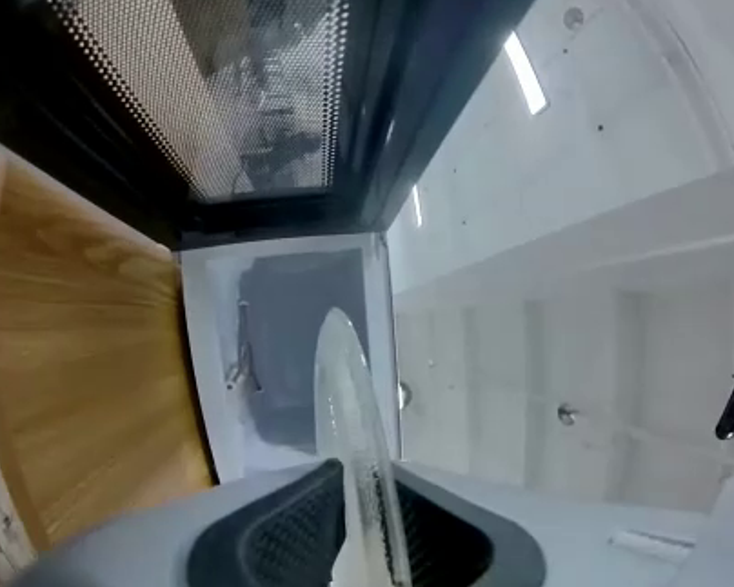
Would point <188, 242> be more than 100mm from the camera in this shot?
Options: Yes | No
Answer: Yes
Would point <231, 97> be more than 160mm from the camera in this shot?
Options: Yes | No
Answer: No
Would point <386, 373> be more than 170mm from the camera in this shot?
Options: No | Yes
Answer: Yes
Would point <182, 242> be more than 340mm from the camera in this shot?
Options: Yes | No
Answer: No
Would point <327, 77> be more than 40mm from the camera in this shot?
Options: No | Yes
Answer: Yes
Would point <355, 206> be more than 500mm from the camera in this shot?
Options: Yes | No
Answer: No
